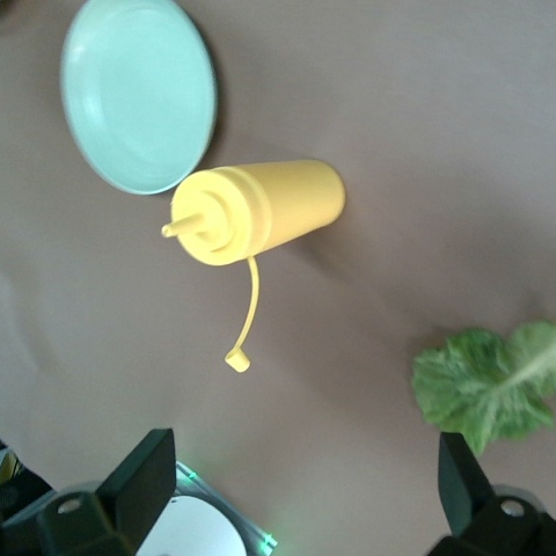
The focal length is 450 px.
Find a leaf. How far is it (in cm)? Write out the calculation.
Position in the image: (481, 387)
Edge pixels: (488, 332), (526, 434)
Apparent size = sqrt((526 - 488)**2 + (434 - 332)**2) = 109 px
True size ~ 10.0 cm
Depth = focal length * true size / apparent size = 450 * 10.0 / 109 = 41.3 cm
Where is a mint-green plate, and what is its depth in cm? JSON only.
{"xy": [138, 92], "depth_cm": 47.7}
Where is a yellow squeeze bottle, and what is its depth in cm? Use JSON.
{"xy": [234, 213], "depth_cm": 27.9}
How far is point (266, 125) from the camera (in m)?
0.436
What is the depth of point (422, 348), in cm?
43.4
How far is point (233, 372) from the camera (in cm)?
53.7
